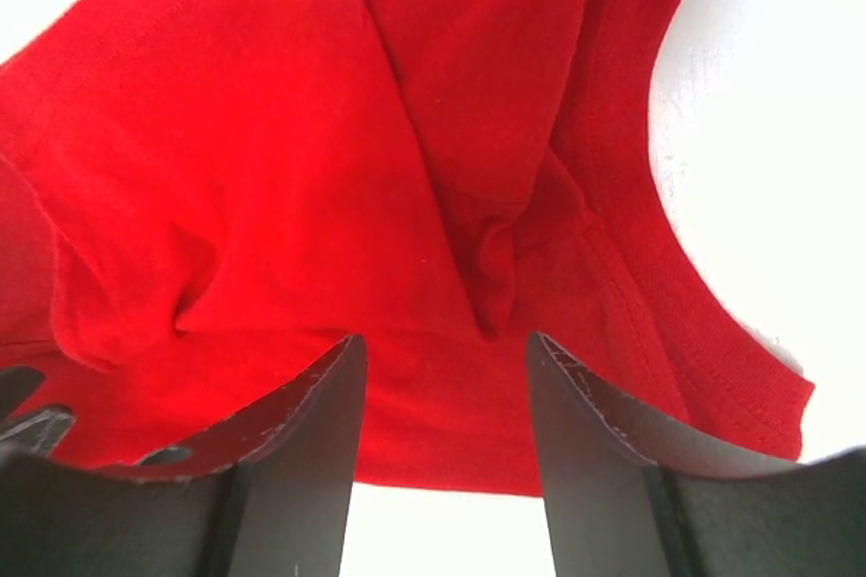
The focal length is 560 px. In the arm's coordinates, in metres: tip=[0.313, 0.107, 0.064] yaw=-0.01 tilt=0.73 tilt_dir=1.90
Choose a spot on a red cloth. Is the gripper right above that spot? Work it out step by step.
Red cloth: pixel (280, 143)
Going straight down, the gripper lands at: (466, 326)
Offset right in the image ≈ -0.060 m
Offset up in the image ≈ 0.055 m
Image right, in the arm's axes = (cos(yaw), sin(yaw)) = (cos(-0.01), sin(-0.01)) = (1.000, -0.010)
Image up, in the arm's axes = (-sin(yaw), cos(yaw)) = (0.010, 1.000)
Move = offset right * image right + offset up * image up = -0.060 * (1.000, -0.010) + 0.055 * (0.010, 1.000) = (-0.059, 0.056) m
Goal = tip + move = (0.313, 0.107) + (-0.059, 0.056) = (0.254, 0.163) m
Distance to move = sqrt((-0.059)^2 + 0.056^2) = 0.081 m
Lined up (within 0.02 m)? 0.081 >= 0.02, so no
